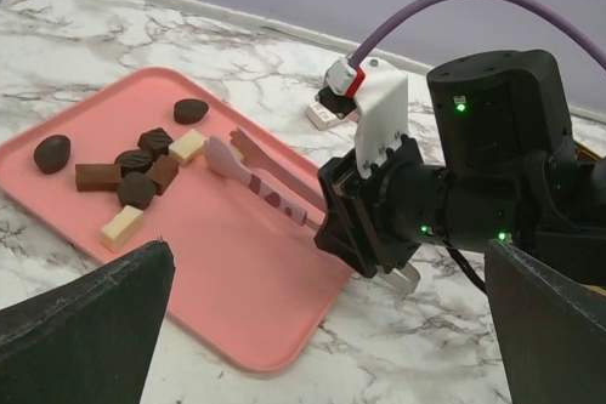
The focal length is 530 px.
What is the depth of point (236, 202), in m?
0.504
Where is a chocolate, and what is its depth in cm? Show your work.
Pixel: (52, 152)
Opposite edges: (38, 168), (68, 138)
Apparent size = √((68 − 38)² + (168 − 138)²) = 42 px
Actual size ≈ 3.5 cm
Depth = focal length × actual size / apparent size = 530 × 3.5 / 42 = 44.2 cm
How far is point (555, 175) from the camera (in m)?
0.292
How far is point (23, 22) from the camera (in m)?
0.556
